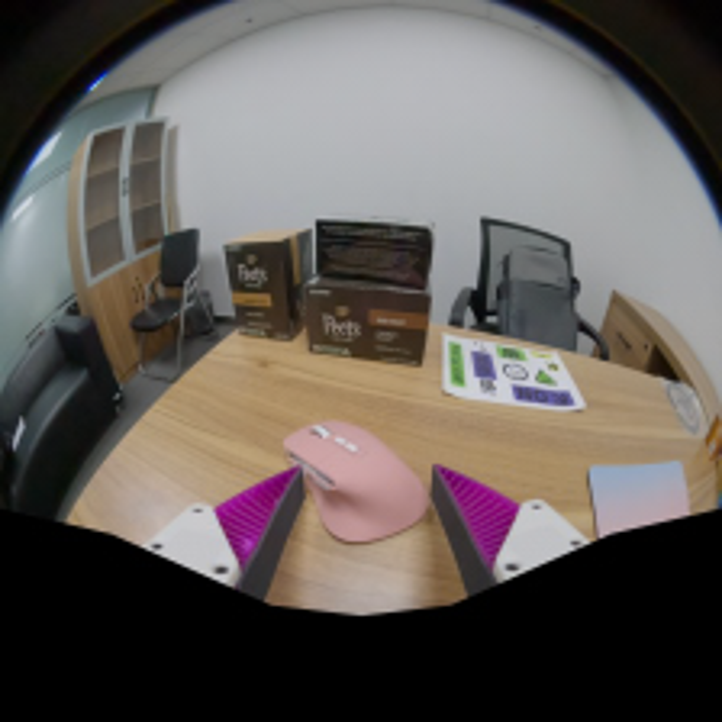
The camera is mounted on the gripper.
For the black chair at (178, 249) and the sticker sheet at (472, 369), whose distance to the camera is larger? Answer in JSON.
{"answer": "black chair"}
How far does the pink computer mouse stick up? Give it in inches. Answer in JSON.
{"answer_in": 1.8}
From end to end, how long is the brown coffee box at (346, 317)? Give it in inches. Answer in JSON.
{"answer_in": 5.8}
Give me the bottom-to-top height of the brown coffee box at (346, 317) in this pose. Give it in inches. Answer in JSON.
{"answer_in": 3.9}
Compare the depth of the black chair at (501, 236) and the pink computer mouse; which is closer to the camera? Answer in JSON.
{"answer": "pink computer mouse"}
